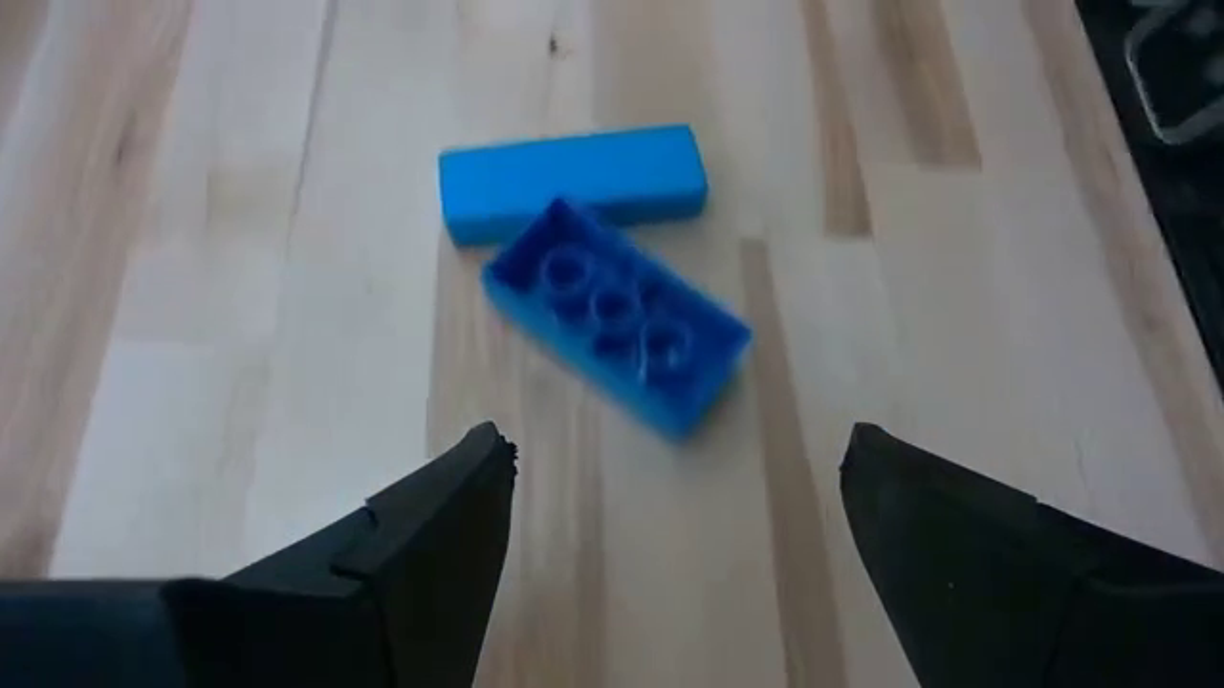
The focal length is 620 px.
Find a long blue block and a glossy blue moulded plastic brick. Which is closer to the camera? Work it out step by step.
Long blue block: at (632, 172), depth: about 18.0 cm
Glossy blue moulded plastic brick: at (653, 341), depth: about 15.7 cm
Comparison: 15.7 < 18.0
Closer to the camera: glossy blue moulded plastic brick
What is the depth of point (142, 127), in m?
0.190
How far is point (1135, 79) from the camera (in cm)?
20.7
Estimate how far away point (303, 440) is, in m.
0.162
